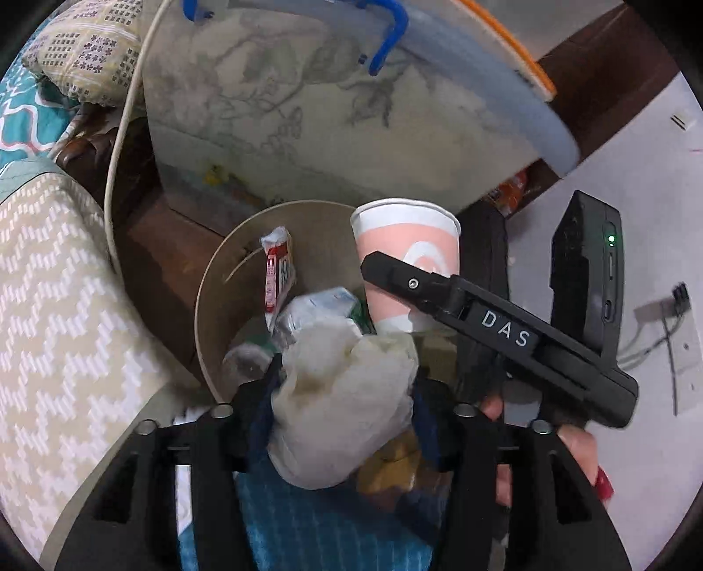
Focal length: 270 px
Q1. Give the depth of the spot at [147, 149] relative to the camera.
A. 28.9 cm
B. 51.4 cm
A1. A

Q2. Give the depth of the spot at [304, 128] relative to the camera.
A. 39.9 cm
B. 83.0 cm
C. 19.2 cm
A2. C

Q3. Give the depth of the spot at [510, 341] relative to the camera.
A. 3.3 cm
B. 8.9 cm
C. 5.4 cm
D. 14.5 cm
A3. B

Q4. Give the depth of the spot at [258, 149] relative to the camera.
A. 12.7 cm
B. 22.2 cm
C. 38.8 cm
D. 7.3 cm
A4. B

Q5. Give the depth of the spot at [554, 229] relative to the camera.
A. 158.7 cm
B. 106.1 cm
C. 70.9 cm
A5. C

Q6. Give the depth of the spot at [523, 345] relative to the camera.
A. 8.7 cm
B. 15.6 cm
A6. A

